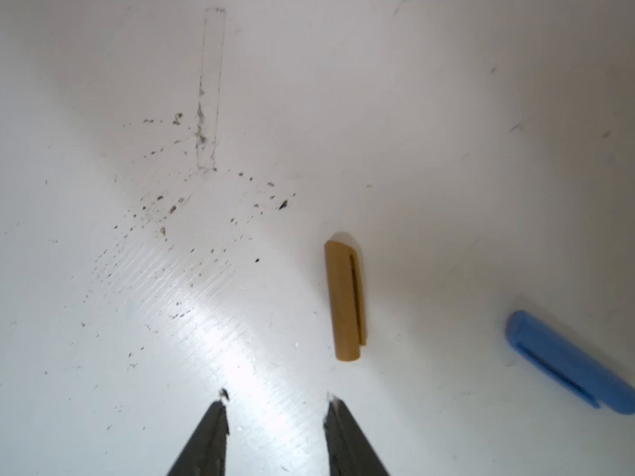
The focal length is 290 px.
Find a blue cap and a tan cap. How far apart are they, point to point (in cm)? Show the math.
Blue cap: at (570, 364), depth: about 13.2 cm
Tan cap: at (345, 299), depth: about 15.2 cm
Offset across the image: about 10.1 cm
Depth offset = 15.2 - 13.2 = 2.0 cm
Total distance = sqrt(offset across the image^2 + depth offset^2) = sqrt(10.1^2 + 2.0^2) = 10.3 cm
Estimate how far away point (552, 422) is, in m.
0.143
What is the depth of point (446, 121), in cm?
14.6
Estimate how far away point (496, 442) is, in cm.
14.8
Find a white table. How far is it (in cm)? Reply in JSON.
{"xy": [30, 134], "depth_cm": 18.9}
